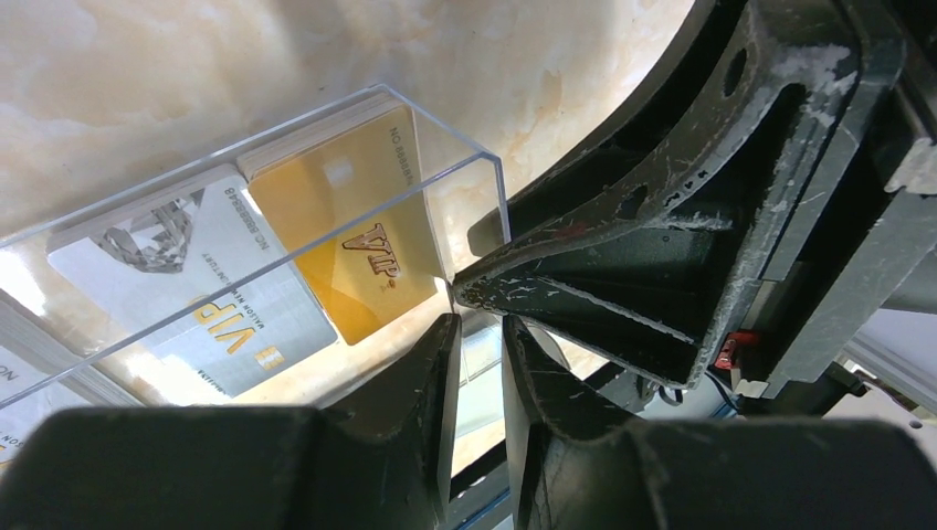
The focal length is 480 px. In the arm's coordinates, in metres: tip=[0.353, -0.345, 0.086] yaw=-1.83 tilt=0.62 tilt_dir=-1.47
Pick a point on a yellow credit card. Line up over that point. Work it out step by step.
Yellow credit card: at (369, 271)
Going straight down, the gripper lands at: (404, 248)
Gap right in the picture ≈ -0.015 m
Gap up in the picture ≈ -0.005 m
Picture right, in the arm's axes = (cos(yaw), sin(yaw)) = (cos(-1.83), sin(-1.83)) = (-0.256, -0.967)
Picture up, in the arm's axes = (-sin(yaw), cos(yaw)) = (0.967, -0.256)
Move = gap right × picture right + gap up × picture up = -0.015 × (-0.256, -0.967) + (-0.005) × (0.967, -0.256) = (-0.001, 0.016) m
New position = tip + move = (0.353, -0.345) + (-0.001, 0.016) = (0.352, -0.329) m
Length of the move = √((-0.001)² + 0.016²) = 0.016 m
Lined up before moving (within 0.02 m)? 0.016 < 0.02, so yes
